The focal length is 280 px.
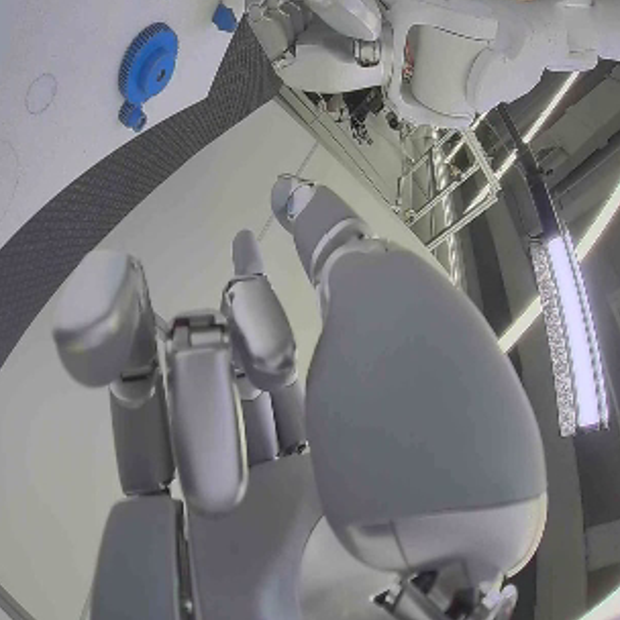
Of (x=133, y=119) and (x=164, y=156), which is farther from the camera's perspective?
(x=164, y=156)

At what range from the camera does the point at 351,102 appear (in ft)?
6.301

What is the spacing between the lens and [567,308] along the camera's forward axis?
0.456 metres

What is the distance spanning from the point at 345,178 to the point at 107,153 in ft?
4.165

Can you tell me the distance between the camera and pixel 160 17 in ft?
0.520

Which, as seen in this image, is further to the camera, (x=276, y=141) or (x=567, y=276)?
(x=276, y=141)

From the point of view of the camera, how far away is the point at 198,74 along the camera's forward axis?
0.936ft

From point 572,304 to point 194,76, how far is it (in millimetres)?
793

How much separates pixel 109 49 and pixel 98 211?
0.687 feet

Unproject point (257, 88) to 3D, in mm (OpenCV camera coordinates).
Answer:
(-122, -397, 537)

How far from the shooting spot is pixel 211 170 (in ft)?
3.508

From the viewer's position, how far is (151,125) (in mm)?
277

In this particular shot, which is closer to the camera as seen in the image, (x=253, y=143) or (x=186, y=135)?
(x=186, y=135)

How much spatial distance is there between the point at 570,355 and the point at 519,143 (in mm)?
457

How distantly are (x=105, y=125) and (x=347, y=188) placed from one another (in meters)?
1.269

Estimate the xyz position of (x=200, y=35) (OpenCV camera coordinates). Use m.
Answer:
(-0.123, -0.235, 0.227)

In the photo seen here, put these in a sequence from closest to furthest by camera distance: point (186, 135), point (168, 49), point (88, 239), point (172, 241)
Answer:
point (168, 49)
point (88, 239)
point (186, 135)
point (172, 241)

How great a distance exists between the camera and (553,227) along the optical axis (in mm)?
494

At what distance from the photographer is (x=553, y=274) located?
0.489m

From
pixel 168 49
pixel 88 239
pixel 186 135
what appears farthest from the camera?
pixel 186 135

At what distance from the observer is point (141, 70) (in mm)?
171

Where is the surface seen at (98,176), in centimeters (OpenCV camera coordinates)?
(-24.4, -11.8, 24.9)

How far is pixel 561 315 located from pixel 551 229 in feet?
0.562
